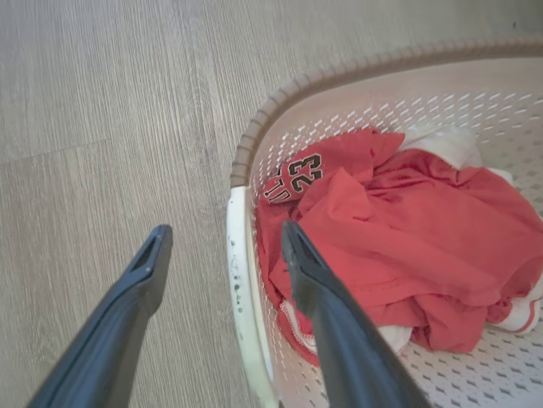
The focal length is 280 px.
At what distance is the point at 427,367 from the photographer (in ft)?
0.815

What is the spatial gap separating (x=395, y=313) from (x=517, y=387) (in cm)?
9.3

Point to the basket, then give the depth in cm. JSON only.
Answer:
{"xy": [271, 113], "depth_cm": 17.3}

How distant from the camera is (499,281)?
25.3cm

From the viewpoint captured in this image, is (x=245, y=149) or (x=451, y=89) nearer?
(x=245, y=149)

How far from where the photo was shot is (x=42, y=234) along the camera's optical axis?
0.929ft

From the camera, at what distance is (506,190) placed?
272 mm

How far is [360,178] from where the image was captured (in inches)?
10.37

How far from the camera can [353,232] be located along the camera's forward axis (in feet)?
0.788

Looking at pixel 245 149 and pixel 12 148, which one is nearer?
pixel 245 149

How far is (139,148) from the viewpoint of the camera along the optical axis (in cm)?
31.7

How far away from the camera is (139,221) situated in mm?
301

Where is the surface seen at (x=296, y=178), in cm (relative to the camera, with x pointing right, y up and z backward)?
(2.2, 2.4, -25.6)

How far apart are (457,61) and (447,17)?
0.784 ft

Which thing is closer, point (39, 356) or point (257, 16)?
point (39, 356)

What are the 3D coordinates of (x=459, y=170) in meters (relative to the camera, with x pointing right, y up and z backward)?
(0.182, 0.034, -0.290)

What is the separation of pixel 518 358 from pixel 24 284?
0.481 metres

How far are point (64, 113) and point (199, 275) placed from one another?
0.876 ft
